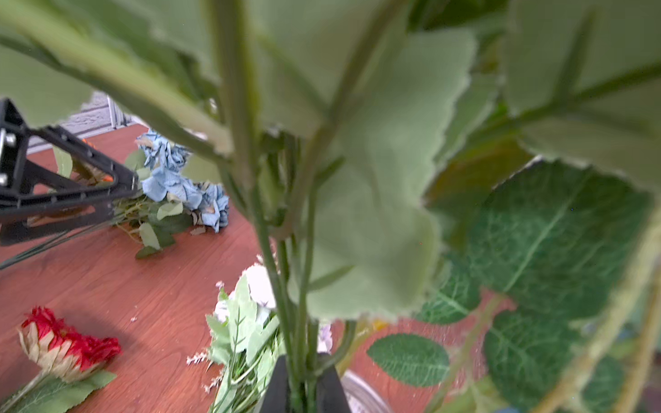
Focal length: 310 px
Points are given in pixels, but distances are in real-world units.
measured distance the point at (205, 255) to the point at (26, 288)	21 cm
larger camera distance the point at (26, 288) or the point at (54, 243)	the point at (54, 243)
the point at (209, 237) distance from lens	47 cm
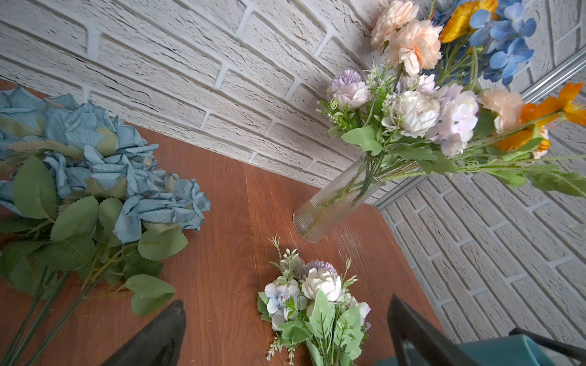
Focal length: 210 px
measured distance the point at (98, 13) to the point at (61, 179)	24 cm
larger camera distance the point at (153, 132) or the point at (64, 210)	the point at (153, 132)
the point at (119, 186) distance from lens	20 cm
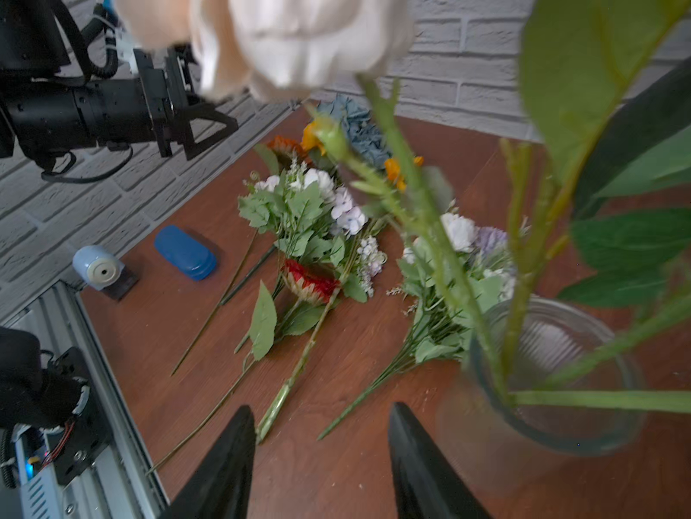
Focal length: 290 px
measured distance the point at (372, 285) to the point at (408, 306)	6 cm
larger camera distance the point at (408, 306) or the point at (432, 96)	the point at (432, 96)
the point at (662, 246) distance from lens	10 cm
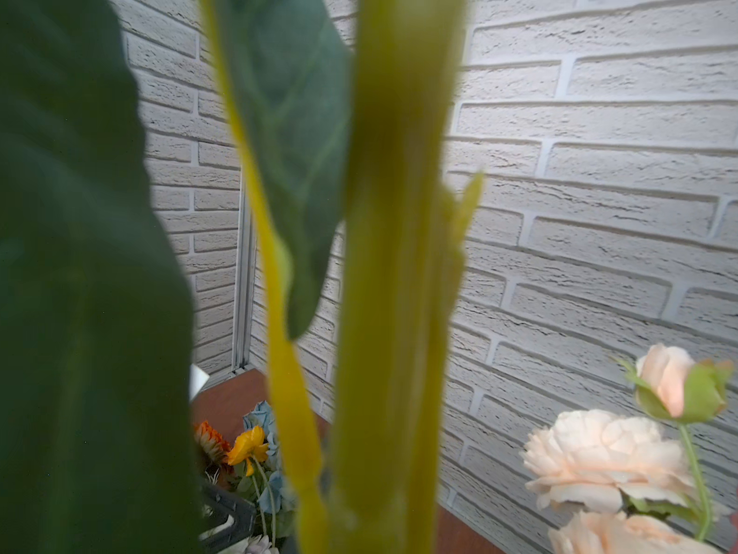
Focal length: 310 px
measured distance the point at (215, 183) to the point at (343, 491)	76 cm
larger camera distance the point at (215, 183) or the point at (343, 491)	the point at (215, 183)
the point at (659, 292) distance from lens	41 cm
